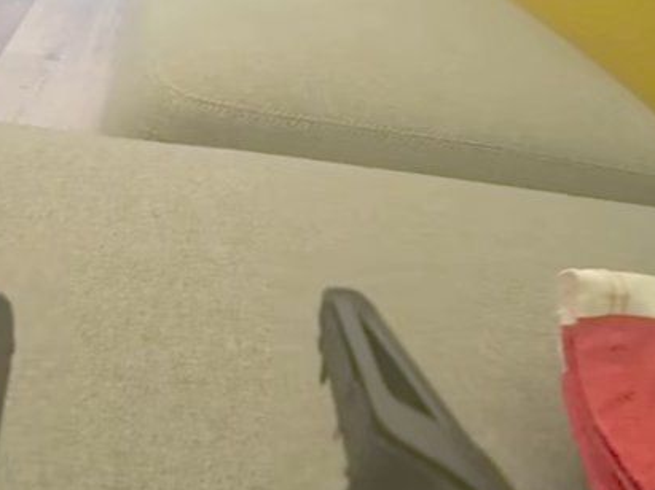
[INFO] the spot at pixel (617, 353)-the spot at pixel (590, 225) closer to camera: spot at pixel (617, 353)
[INFO] the spot at pixel (518, 237) vs the spot at pixel (311, 131) closest: spot at pixel (518, 237)
[INFO] est. distance the spot at pixel (617, 353) to the spot at pixel (590, 225) (meters): 0.231
[INFO] the spot at pixel (26, 191) depth (meters): 0.377
